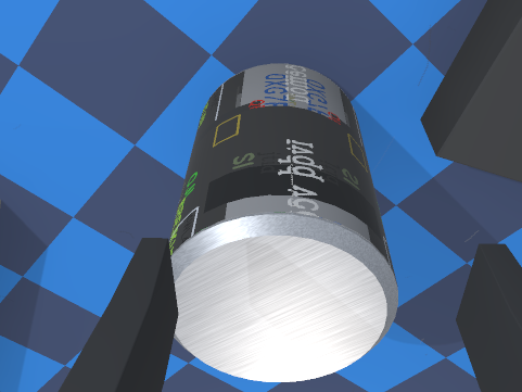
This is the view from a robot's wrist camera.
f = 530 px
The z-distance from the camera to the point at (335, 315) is 6.3 in.
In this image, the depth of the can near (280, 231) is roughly 5.6 in.
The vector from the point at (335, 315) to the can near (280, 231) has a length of 1.4 in.
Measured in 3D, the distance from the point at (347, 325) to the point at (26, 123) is 7.0 in.
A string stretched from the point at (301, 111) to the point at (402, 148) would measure 3.2 in.
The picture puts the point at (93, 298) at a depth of 12.6 in.
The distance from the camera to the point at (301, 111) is 7.5 in.
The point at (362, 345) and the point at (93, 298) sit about 8.0 in from each other.
